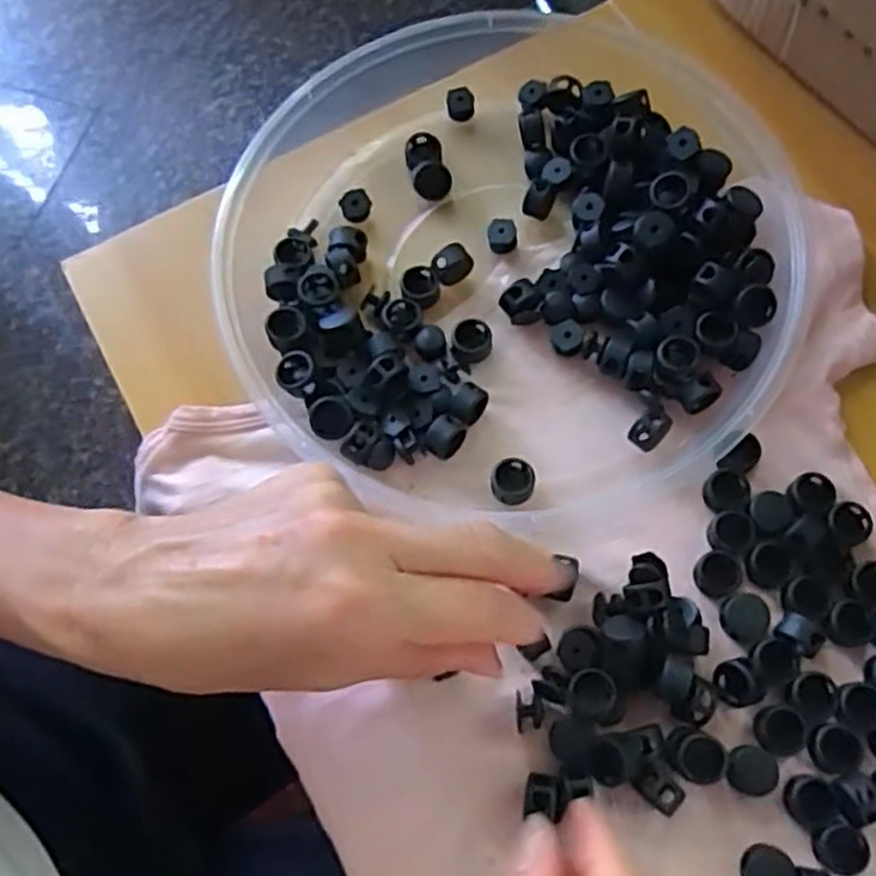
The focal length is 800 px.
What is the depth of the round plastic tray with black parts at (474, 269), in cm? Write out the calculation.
Opposite edges: (210, 269), (810, 269)
True size ≈ 25.7 cm
Size in pixels = 810 - 210 = 600 px
Distance from the camera = focal length × true size / size in pixels = 800 × 25.7 / 600 = 34.3 cm
